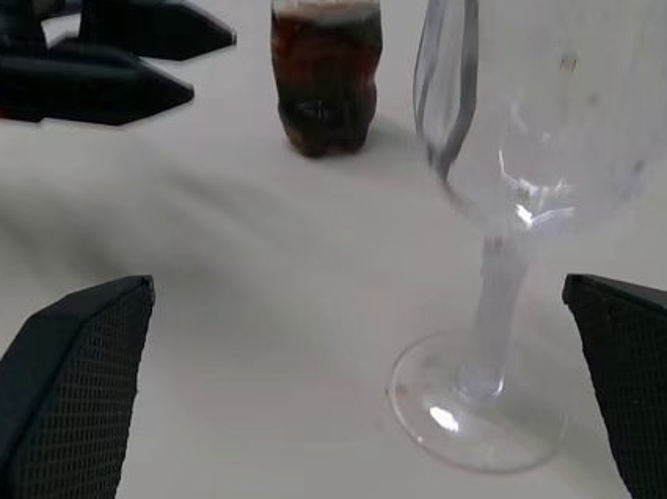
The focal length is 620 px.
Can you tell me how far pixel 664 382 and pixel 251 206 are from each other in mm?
288

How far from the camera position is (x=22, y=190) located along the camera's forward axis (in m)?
0.359

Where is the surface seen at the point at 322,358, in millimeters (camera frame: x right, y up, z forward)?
(-5, -46, 262)

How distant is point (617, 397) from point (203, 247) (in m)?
0.254

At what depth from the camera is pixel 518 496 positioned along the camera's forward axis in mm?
215

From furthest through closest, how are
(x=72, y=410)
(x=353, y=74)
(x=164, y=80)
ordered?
(x=353, y=74), (x=164, y=80), (x=72, y=410)

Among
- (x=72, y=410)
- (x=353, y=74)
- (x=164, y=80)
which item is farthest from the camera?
(x=353, y=74)

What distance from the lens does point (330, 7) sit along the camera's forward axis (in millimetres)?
345

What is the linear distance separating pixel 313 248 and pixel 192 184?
3.78 inches

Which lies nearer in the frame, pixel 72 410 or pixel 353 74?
pixel 72 410

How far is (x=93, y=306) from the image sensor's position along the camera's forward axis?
0.080 meters

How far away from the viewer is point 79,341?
71mm

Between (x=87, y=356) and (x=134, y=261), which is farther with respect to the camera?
(x=134, y=261)

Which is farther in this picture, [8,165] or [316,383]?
[8,165]

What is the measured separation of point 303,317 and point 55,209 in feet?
0.547

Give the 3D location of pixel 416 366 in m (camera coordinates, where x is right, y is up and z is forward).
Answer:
(0.034, -0.048, 0.258)

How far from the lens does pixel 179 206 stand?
1.145ft

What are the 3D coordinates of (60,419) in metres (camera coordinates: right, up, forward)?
(-0.029, -0.018, 0.065)

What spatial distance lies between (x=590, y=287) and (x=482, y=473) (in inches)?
5.66

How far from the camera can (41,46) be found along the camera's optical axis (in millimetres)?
235

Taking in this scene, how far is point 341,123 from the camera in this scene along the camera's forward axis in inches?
14.98

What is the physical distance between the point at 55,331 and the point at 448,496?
178 millimetres

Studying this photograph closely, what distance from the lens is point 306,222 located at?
1.118 feet
